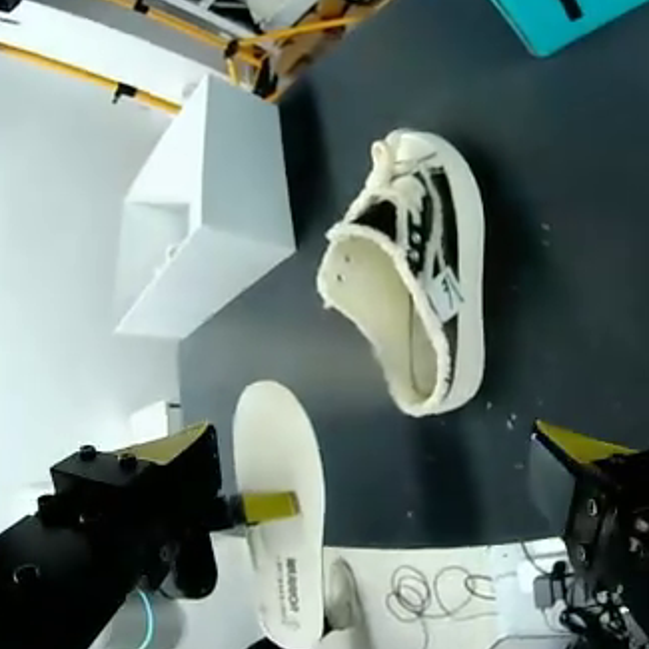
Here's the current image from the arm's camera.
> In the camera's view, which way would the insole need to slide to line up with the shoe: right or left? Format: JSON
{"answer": "right"}
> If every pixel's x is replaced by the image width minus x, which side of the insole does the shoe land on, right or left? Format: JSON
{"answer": "left"}
